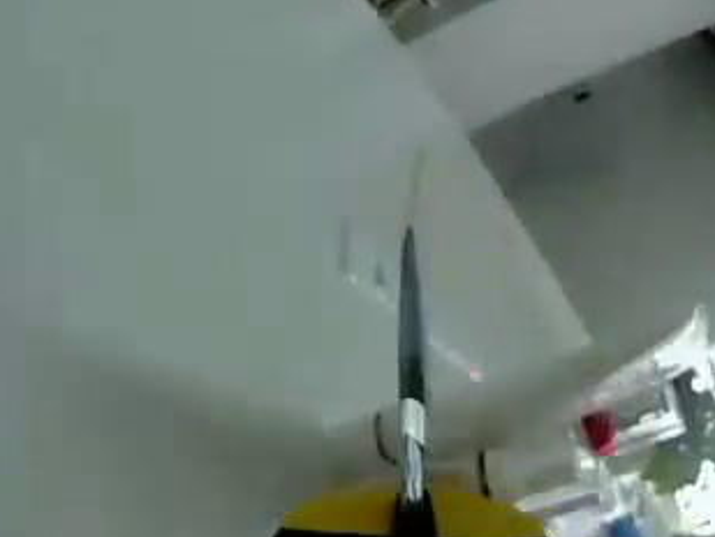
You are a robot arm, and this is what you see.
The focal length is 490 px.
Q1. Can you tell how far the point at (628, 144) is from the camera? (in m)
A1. 2.661 meters or so.

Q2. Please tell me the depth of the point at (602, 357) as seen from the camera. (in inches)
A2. The camera is 6.4 inches from the point at (602, 357).

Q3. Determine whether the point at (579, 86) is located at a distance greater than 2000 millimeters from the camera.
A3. yes

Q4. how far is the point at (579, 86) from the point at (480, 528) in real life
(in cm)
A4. Estimated: 362.1 centimeters.

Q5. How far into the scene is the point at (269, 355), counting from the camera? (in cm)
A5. It's 23.3 centimeters away.

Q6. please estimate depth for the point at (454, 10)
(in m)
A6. About 2.233 meters from the camera.

